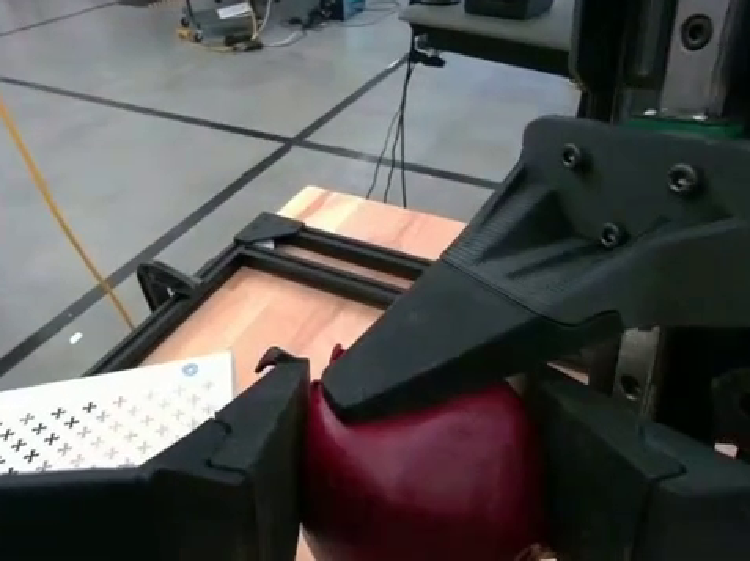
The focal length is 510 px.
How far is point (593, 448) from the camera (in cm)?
7.4
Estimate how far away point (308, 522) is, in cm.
8.5
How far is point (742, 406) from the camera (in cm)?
10.7
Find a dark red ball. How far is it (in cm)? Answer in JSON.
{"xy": [419, 476], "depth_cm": 7.6}
